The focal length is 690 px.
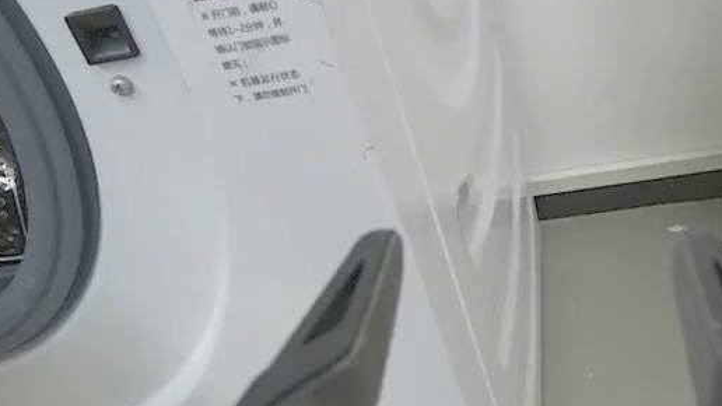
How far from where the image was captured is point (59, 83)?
332 mm

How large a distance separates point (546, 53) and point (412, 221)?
532 millimetres

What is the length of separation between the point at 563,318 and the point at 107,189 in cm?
54.7

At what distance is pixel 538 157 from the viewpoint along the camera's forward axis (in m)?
0.868

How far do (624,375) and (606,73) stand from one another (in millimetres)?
352

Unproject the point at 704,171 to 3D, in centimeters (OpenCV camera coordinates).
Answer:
(42.9, -4.1, 80.2)

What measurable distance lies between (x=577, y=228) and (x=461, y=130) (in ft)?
1.564

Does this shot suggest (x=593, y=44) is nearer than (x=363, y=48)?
No

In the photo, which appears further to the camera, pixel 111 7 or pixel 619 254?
pixel 619 254

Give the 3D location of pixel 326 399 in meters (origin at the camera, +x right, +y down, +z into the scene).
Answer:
(-0.004, 0.023, 0.082)

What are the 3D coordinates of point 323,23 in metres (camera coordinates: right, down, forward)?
(-0.012, -0.066, 0.264)

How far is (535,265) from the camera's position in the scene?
2.570 feet

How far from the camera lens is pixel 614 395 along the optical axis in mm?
641

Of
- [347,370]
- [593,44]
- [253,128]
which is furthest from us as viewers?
[593,44]

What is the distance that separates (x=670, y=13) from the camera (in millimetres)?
712

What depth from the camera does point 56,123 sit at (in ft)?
1.117

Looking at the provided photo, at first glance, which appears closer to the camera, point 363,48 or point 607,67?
point 363,48

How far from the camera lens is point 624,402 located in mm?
631

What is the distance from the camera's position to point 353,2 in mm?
293

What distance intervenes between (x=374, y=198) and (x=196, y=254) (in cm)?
11.2

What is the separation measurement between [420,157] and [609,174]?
572 millimetres

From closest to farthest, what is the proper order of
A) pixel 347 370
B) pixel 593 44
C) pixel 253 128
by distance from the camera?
pixel 347 370, pixel 253 128, pixel 593 44

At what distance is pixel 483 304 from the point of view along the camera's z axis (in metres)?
0.448
